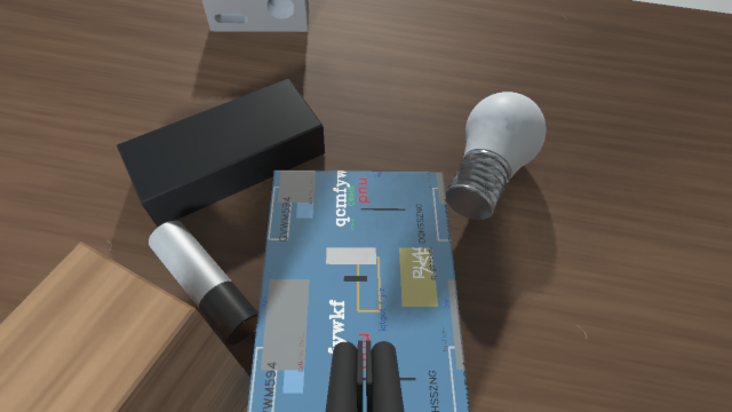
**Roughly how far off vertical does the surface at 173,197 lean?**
Approx. 1°.

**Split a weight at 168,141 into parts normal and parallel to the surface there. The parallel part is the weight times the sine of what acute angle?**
Approx. 0°.

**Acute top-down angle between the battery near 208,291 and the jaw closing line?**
Approx. 47°.

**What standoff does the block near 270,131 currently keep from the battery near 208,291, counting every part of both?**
Approx. 0.9 centimeters.

